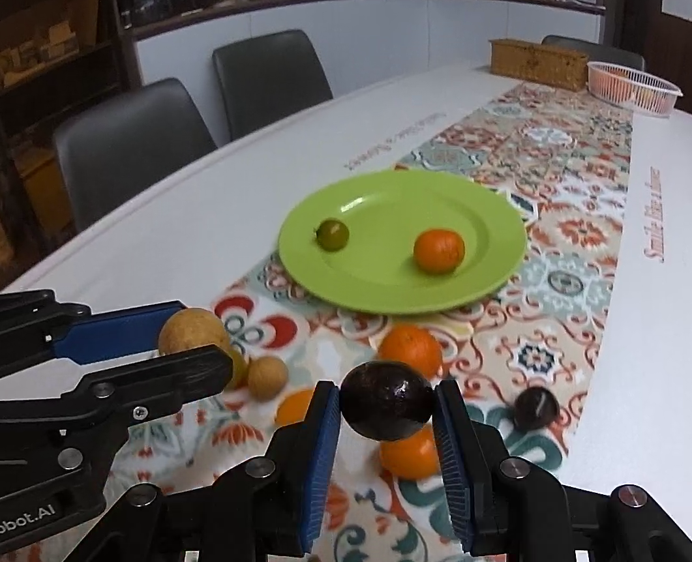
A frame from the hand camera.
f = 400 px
What is the distance between the camera and the spot at (606, 275)?
That's 303 millimetres.
Estimate how far from the lens the spot at (372, 93) is.
808 millimetres or so.
Is the dark purple fruit @ (387, 399) set back farther from the camera than the tan fruit @ (268, 377)? (yes/no)
No.
